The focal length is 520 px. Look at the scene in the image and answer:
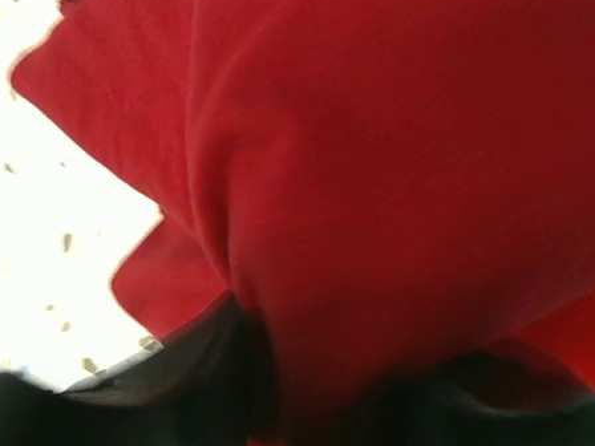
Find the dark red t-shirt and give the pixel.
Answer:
(416,136)

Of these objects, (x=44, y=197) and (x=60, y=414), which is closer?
(x=60, y=414)

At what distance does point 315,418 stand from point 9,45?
423 millimetres

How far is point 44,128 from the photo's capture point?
1.356ft

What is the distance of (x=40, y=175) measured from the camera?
422 mm

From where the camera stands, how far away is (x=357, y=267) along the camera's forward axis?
0.326 ft

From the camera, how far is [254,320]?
106 mm

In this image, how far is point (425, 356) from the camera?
0.286ft

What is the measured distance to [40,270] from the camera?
1.435 ft

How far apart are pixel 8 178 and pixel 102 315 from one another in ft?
0.448

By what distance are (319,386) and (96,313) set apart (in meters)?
0.368

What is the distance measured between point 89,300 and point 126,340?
0.045 metres

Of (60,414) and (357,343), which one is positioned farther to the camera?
(357,343)

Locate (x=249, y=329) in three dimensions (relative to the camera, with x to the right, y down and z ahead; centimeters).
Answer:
(-1.0, 2.1, 10.5)

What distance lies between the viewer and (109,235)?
40.9 centimetres

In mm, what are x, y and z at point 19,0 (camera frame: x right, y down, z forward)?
(-211, -169, 401)

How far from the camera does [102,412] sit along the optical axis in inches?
1.55

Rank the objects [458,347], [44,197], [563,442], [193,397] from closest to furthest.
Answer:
[563,442]
[193,397]
[458,347]
[44,197]
